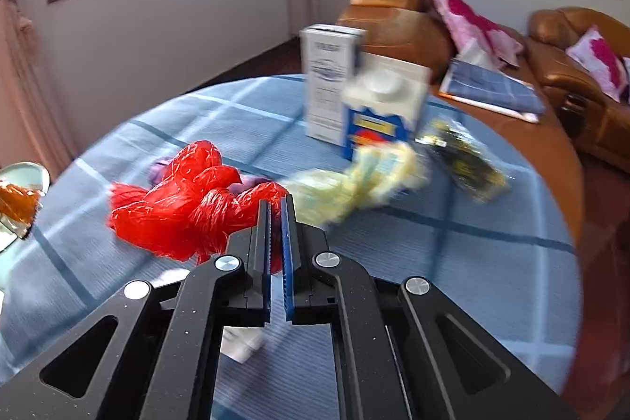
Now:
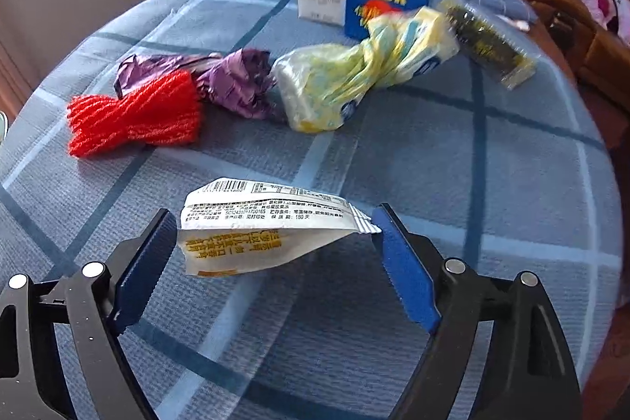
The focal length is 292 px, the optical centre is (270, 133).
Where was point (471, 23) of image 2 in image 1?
[455, 142]
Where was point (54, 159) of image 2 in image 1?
[93, 226]
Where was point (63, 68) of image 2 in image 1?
[104, 147]
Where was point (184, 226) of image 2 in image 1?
hidden
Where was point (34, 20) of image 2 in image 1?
[72, 74]
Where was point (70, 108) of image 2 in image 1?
[112, 191]
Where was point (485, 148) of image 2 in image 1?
[440, 259]
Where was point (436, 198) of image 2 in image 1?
hidden
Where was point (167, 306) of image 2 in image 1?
hidden
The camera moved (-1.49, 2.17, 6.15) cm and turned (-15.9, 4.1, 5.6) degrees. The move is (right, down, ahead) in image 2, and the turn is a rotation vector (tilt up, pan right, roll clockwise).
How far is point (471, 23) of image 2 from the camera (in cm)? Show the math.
In image 1: (455, 142)
Lens distortion: too large to triangulate
Depth by eye ≈ 22.3 cm
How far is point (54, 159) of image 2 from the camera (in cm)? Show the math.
In image 1: (93, 226)
Lens distortion: too large to triangulate
Depth by eye ≈ 18.9 cm
